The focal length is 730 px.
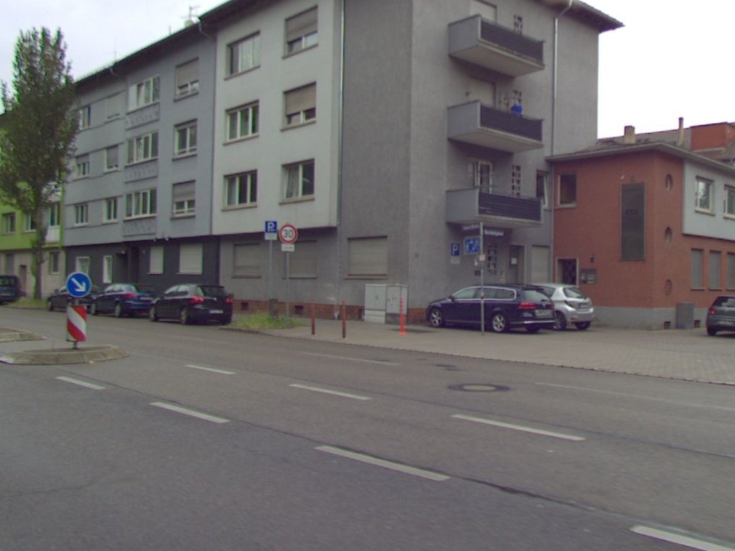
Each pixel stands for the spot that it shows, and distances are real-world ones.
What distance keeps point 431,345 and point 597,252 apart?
12.5 metres

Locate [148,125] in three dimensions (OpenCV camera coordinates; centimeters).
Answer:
(-1140, -772, 4020)

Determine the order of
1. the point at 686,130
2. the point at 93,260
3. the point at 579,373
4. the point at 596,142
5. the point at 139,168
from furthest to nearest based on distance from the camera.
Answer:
the point at 686,130 > the point at 93,260 > the point at 139,168 > the point at 596,142 > the point at 579,373

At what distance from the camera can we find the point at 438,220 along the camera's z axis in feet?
83.1

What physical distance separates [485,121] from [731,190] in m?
14.1

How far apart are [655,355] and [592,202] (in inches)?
530

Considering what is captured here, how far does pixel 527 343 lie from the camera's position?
60.8ft

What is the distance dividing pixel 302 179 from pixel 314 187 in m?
1.28

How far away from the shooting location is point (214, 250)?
35.3 metres

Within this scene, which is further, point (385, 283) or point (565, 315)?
point (385, 283)

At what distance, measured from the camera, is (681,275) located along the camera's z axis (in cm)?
2742

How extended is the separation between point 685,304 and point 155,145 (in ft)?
98.4

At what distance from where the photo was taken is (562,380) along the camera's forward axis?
10851mm

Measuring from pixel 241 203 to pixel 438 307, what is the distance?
13.0m

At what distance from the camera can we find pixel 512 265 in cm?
2884

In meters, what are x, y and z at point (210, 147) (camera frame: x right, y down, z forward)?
(-7.19, -5.77, 34.95)

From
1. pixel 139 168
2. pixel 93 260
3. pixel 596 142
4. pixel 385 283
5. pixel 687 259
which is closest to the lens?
pixel 385 283

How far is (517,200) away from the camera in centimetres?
2579

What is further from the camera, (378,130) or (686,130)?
(686,130)

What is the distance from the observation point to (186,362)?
12.5m

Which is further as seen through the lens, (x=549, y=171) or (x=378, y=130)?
(x=549, y=171)

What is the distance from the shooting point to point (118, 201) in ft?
142

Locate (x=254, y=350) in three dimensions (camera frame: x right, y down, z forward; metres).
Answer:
(-2.31, 1.52, 15.64)
